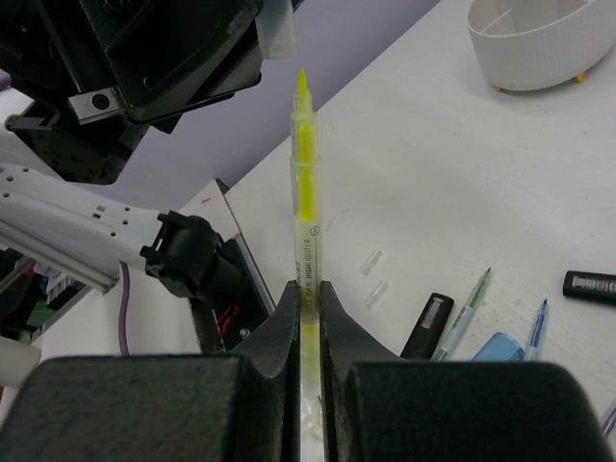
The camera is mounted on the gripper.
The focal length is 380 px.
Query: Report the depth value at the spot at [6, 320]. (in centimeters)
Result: Estimated at 152.2 centimeters.
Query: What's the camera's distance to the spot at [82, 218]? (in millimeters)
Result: The spot at [82, 218] sits about 409 millimeters away.
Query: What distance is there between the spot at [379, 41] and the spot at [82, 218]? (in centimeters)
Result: Best guess: 60.8 centimeters.
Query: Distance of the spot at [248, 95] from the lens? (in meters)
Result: About 0.685 meters from the camera.
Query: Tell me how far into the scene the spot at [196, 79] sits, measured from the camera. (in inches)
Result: The spot at [196, 79] sits about 4.9 inches away.
